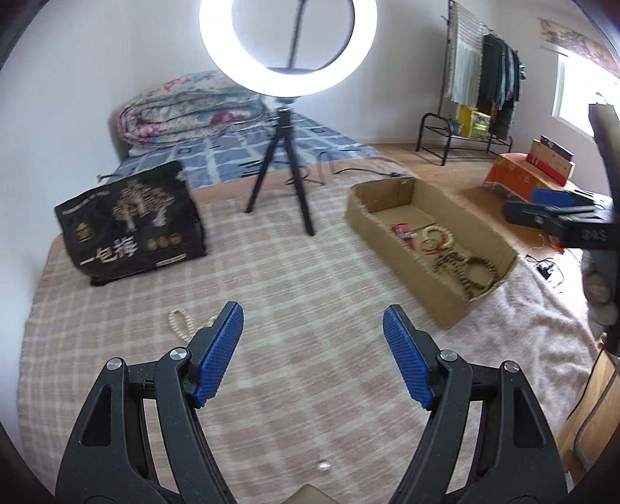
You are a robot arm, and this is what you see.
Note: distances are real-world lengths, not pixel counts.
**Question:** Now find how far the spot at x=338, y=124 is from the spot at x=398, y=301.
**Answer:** 1739 mm

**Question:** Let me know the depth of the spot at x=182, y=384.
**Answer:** 58 mm

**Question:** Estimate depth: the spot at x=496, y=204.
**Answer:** 1203 mm

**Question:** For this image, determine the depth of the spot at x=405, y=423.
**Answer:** 166 mm

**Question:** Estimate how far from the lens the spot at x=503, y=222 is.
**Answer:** 1045 mm

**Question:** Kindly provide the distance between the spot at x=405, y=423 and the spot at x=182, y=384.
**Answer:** 212 mm

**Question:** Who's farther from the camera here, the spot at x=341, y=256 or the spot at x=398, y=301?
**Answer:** the spot at x=341, y=256

